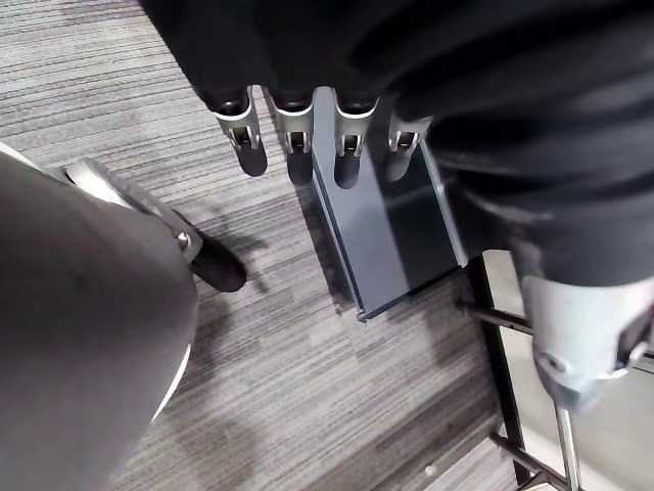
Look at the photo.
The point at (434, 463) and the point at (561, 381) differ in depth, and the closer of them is the point at (561, 381).
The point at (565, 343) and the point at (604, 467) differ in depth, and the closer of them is the point at (565, 343).
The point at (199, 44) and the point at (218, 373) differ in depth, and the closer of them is the point at (199, 44).
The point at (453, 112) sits 66 mm from the camera.
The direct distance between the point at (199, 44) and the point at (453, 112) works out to 57 mm.
